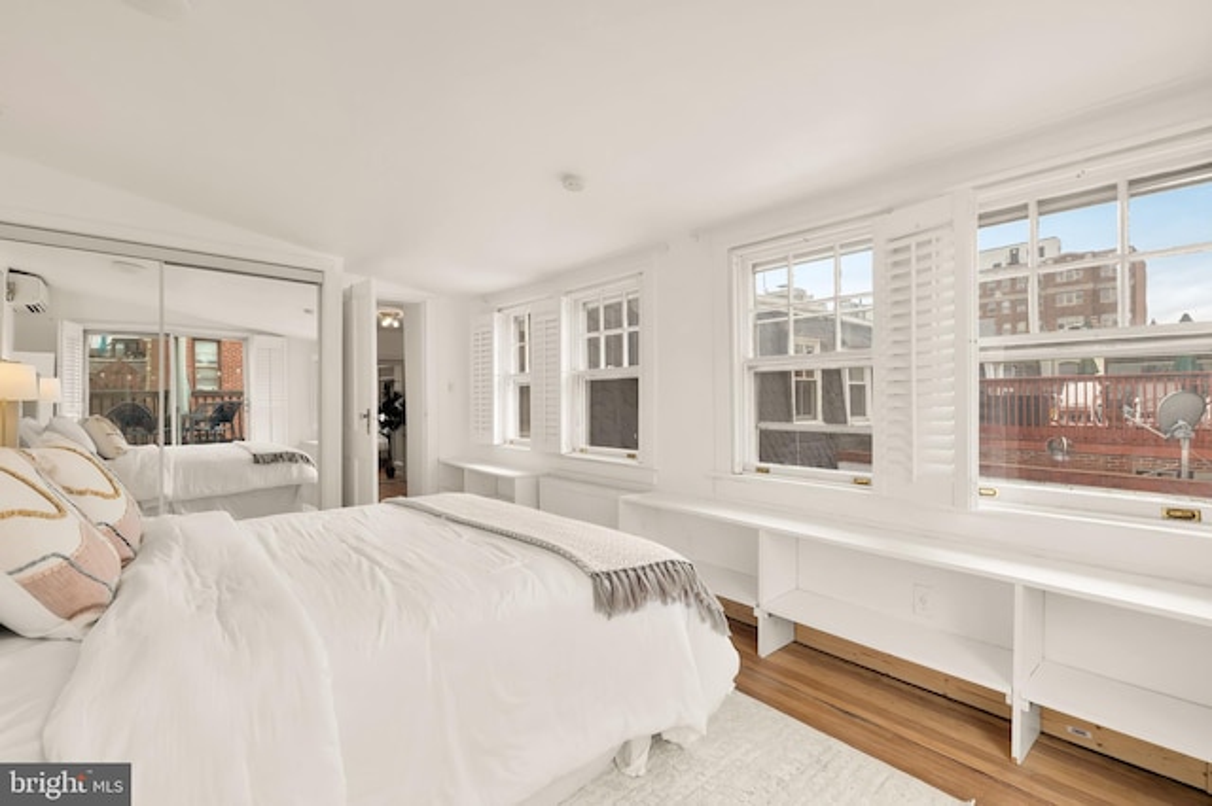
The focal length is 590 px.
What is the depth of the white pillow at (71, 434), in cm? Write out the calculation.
Endpoints: (45, 425), (97, 449)
Real size ~ 31.4 cm
Size in pixels = sqrt((97 - 45)**2 + (449 - 425)**2) = 57 px
Distance = focal length * real size / size in pixels = 590 * 31.4 / 57 = 325.0 cm
